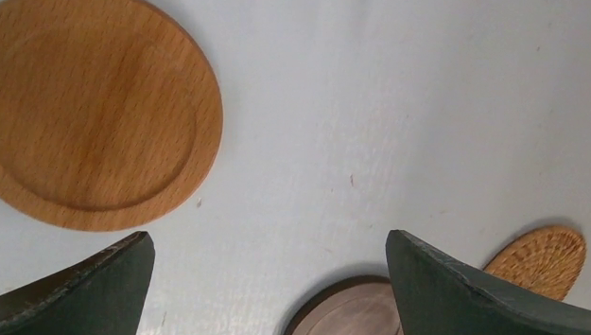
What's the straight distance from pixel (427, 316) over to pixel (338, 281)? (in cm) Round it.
12 centimeters
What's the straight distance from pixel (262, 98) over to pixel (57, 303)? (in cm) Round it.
11 centimeters
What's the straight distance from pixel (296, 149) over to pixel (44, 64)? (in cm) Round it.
10 centimeters
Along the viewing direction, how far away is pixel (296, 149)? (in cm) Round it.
19 centimeters
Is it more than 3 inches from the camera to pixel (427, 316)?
yes
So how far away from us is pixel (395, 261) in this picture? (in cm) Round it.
14 centimeters
